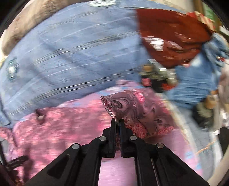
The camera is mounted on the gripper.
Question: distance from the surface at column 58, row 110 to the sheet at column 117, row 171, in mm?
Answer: around 279 millimeters

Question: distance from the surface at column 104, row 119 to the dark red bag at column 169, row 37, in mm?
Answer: around 315 millimeters

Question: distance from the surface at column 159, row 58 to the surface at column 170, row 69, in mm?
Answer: around 59 millimeters

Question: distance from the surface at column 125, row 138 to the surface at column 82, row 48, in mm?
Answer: around 314 millimeters

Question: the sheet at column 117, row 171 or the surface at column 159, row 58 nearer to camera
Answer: the sheet at column 117, row 171

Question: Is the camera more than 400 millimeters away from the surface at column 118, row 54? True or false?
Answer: false

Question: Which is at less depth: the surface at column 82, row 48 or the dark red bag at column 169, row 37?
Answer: the dark red bag at column 169, row 37

